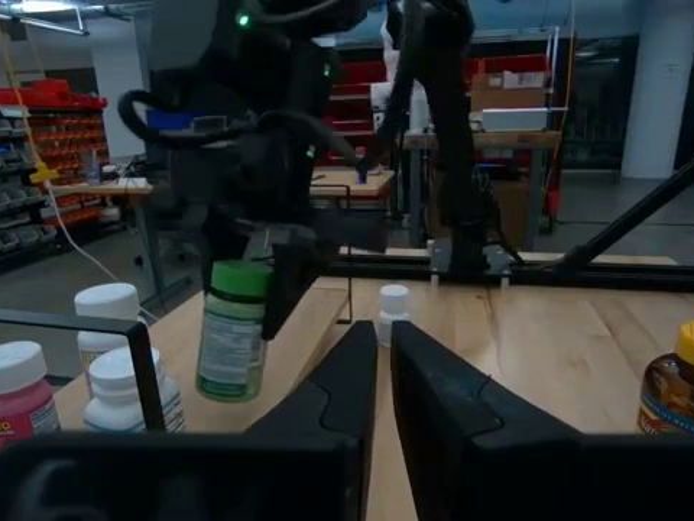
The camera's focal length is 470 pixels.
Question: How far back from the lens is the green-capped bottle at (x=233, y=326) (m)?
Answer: I'd say 0.32 metres.

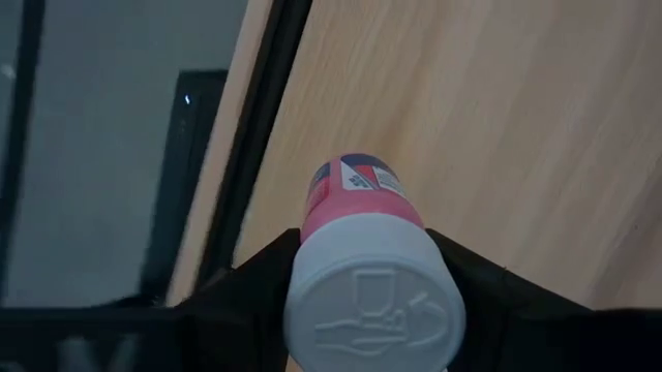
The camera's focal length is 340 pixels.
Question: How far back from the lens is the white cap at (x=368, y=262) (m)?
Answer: I'd say 0.06 metres.

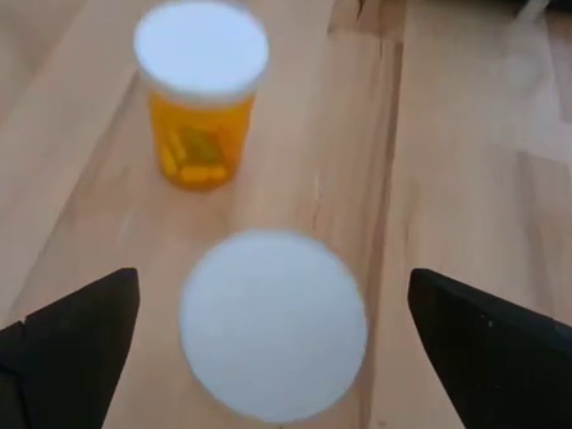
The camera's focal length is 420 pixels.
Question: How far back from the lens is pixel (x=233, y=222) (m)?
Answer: I'd say 0.18 metres.

